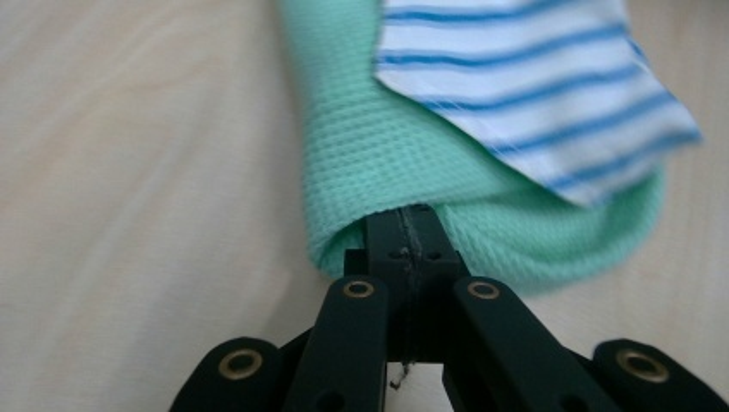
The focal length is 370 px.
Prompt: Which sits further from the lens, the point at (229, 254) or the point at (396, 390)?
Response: the point at (229, 254)

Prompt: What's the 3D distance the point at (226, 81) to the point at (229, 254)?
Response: roughly 0.061 meters

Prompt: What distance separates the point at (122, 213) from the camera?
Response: roughly 0.109 meters

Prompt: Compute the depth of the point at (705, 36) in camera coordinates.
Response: roughly 0.168 meters

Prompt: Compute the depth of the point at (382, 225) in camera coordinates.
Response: roughly 0.086 meters

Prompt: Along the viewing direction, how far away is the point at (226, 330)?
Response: roughly 0.102 meters

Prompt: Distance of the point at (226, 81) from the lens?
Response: roughly 0.128 meters

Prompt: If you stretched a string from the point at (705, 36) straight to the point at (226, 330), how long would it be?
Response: roughly 0.232 meters

